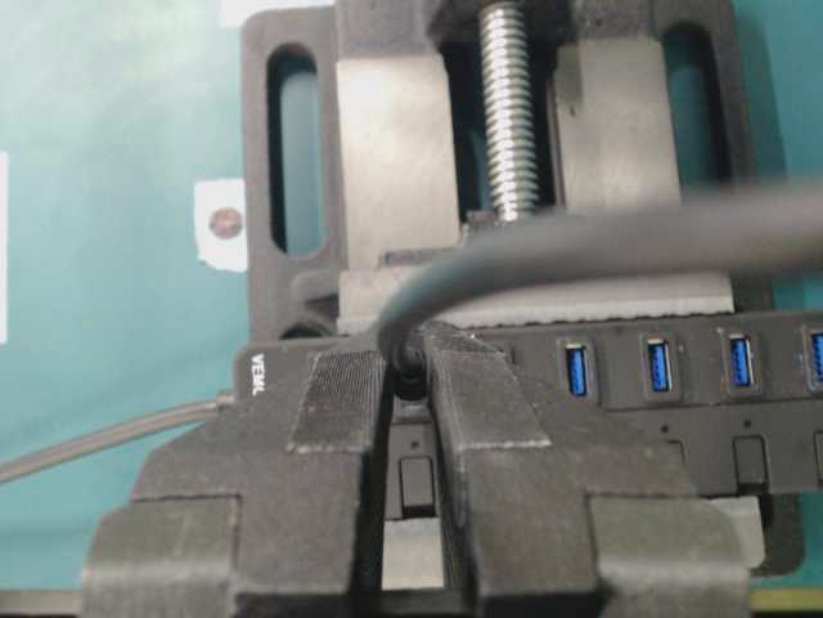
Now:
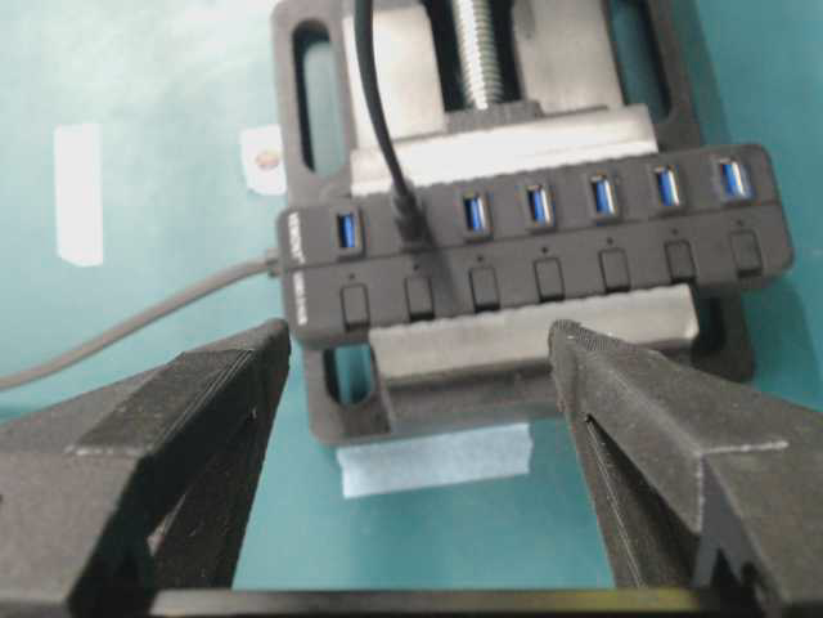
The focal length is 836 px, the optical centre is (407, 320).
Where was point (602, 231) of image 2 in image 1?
[656, 414]
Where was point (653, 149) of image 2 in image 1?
[729, 308]
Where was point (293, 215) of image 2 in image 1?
[258, 358]
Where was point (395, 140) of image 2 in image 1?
[397, 260]
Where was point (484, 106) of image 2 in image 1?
[514, 216]
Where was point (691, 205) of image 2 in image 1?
[771, 389]
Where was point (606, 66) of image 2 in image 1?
[667, 164]
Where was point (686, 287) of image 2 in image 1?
[755, 502]
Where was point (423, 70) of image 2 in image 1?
[436, 144]
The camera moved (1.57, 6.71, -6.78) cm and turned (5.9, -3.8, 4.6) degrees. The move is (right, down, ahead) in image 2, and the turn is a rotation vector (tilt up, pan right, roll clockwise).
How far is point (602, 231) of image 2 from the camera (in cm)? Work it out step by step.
In image 1: (656, 414)
Lens distortion: small
Corrected for the turn = (656, 414) rotated by (-5.9, 3.8, -4.6) degrees = (733, 482)
Parallax in y = 482 - 231 = 251 px
Pixels from centre = 482 - 320 = 162 px
Depth = (focal length × move down - pixels from centre × move ahead) / parallax = (836 × 6.71 - 162 × (-6.78)) / 251 = (5609.56 - (-1098.36)) / 251 = 6707.92 / 251 = 26.7 cm
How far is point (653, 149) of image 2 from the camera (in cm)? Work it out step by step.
In image 1: (729, 308)
Lens distortion: small
Corrected for the turn = (729, 308) rotated by (-5.9, 3.8, -4.6) degrees = (797, 366)
Parallax in y = 366 - 149 = 217 px
Pixels from centre = 366 - 320 = 46 px
Depth = (focal length × move down - pixels from centre × move ahead) / parallax = (836 × 6.71 - 46 × (-6.78)) / 217 = (5609.56 - (-311.88)) / 217 = 5921.44 / 217 = 27.3 cm
